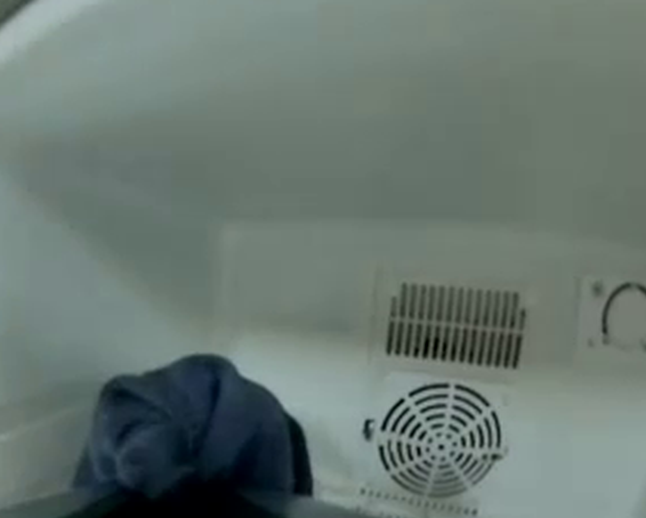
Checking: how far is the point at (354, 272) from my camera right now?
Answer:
240 millimeters.
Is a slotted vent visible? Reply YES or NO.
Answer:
YES.
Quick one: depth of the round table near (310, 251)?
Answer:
I can't find the round table in this picture.
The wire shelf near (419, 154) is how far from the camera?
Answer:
There isn't a wire shelf in this view.
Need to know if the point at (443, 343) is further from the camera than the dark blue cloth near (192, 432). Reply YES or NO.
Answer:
YES.
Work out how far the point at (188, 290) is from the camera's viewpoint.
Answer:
The point at (188, 290) sits about 219 millimeters away.
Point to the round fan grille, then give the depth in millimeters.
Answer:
(439, 432), 215 millimeters
